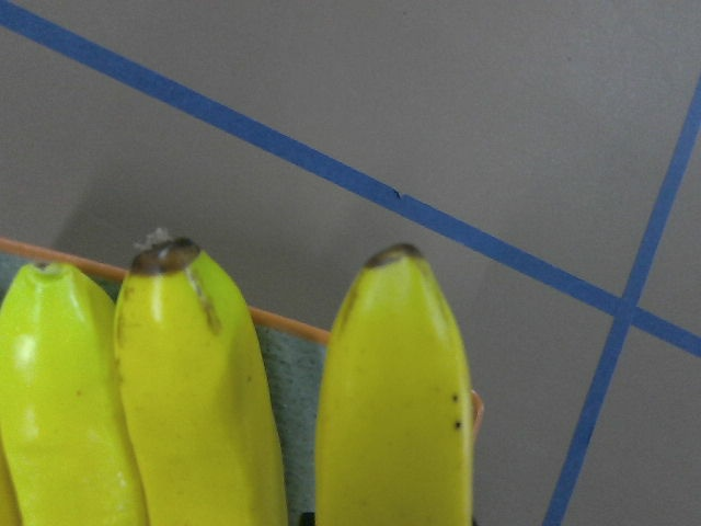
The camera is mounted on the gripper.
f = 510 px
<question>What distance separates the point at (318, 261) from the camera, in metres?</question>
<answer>Its depth is about 0.228 metres.</answer>
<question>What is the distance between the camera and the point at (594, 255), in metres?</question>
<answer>Looks like 0.259 metres.</answer>
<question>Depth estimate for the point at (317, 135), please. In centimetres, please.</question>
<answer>The point at (317, 135) sits about 22.8 centimetres away.</answer>
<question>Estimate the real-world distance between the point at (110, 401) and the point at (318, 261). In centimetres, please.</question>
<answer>Close to 11.1 centimetres.</answer>
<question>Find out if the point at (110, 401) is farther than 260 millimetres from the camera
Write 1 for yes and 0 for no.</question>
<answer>0</answer>
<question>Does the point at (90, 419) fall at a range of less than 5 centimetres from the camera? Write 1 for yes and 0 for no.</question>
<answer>0</answer>
